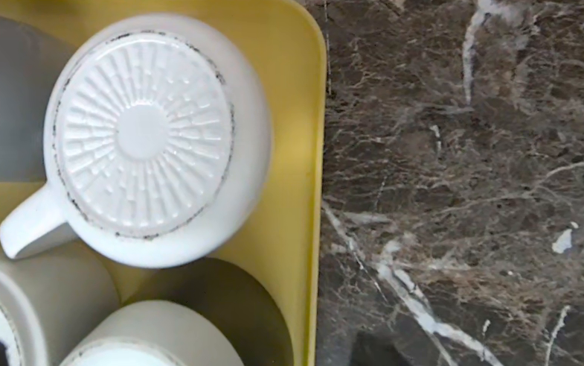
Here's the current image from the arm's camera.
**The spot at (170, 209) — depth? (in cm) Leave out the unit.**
17.9

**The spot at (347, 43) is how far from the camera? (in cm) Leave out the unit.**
26.6

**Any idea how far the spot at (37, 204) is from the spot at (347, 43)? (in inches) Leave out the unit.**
6.7

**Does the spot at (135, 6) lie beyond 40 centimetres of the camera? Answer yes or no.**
No

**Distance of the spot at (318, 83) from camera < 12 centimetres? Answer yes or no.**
No

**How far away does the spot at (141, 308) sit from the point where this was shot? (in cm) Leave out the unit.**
18.9

